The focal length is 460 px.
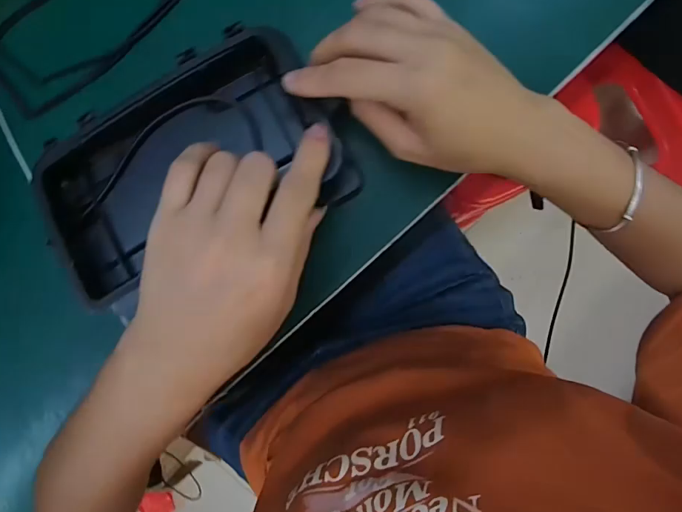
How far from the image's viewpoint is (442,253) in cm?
47.9

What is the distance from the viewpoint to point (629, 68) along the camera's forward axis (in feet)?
1.796

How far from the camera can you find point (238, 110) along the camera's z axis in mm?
266

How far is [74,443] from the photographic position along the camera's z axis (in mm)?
234

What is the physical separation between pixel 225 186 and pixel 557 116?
0.609ft

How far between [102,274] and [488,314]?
0.376m

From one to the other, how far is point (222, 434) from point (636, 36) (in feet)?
2.542

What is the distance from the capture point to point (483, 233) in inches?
39.00

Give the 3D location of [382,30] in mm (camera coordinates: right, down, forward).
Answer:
(19, -112, 207)

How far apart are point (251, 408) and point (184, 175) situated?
329mm

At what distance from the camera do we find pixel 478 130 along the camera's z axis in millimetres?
216

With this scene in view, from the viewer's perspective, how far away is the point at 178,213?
204 mm

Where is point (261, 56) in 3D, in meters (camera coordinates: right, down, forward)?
(-0.051, -0.118, 0.254)

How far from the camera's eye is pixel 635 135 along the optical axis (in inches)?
36.03

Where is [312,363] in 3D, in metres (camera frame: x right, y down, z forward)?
(-0.031, 0.111, 0.461)

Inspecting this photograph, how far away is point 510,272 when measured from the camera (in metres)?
1.027

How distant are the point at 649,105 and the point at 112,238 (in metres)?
0.743
